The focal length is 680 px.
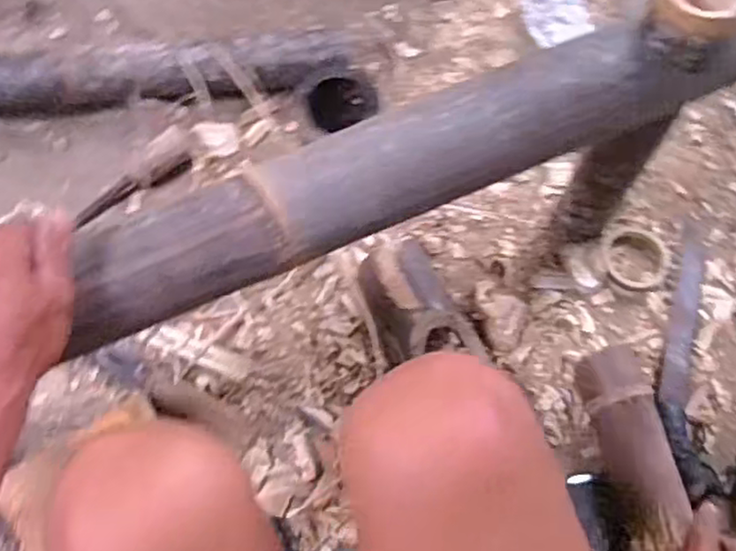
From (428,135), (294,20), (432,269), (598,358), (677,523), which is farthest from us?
(294,20)

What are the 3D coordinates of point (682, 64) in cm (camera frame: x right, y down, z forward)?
(24.6, -16.4, 53.4)

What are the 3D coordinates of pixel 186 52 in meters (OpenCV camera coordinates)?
(-0.215, -0.264, 0.818)

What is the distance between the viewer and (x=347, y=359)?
76.9cm

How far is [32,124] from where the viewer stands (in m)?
0.84

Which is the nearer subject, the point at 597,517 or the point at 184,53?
the point at 597,517

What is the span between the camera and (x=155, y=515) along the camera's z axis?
35.6cm

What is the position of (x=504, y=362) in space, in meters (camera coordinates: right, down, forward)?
(0.156, 0.099, 0.771)

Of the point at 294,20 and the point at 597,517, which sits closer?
the point at 597,517

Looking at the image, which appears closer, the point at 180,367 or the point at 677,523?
the point at 677,523

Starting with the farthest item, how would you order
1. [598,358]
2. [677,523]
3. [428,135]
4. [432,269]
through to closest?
[432,269], [598,358], [677,523], [428,135]

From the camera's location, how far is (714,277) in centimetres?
80.0

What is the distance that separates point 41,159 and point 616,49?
68.5cm

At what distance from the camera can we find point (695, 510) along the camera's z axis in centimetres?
66.6

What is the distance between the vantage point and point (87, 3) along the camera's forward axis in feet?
3.00

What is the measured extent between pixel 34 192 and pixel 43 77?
13.6cm

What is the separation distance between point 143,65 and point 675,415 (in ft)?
2.40

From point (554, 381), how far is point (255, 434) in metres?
0.34

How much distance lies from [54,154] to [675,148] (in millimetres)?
777

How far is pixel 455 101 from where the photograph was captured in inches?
19.97

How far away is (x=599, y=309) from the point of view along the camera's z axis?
2.612 ft

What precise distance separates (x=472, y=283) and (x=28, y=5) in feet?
2.40

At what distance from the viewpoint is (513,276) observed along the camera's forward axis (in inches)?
31.52
